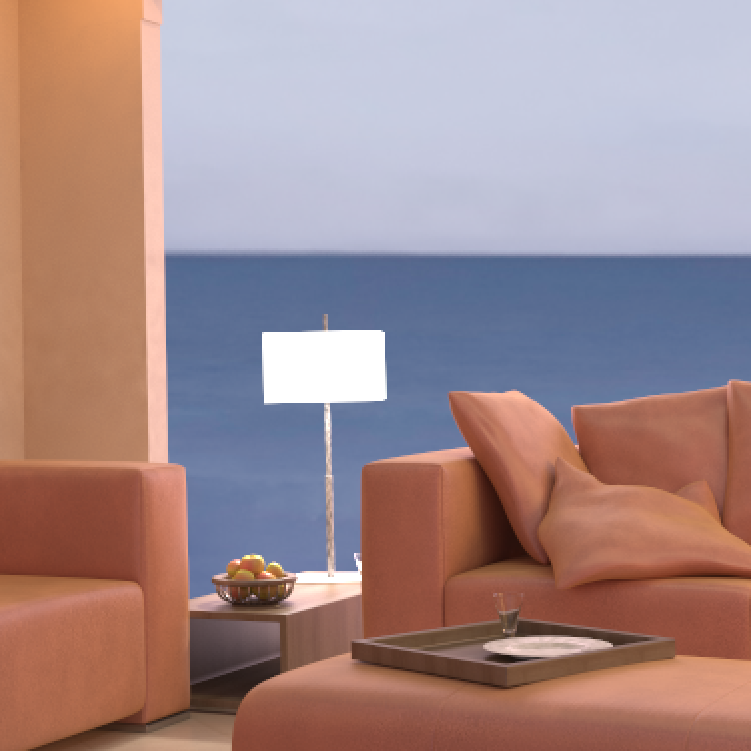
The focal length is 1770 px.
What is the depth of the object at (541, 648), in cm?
329.9
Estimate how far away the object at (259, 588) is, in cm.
483.3
